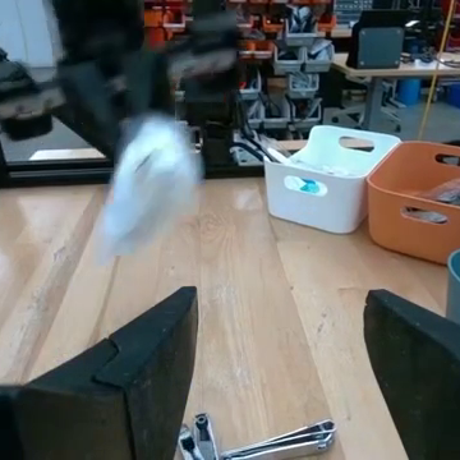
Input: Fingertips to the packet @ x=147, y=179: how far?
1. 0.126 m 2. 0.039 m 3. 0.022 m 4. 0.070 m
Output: 1
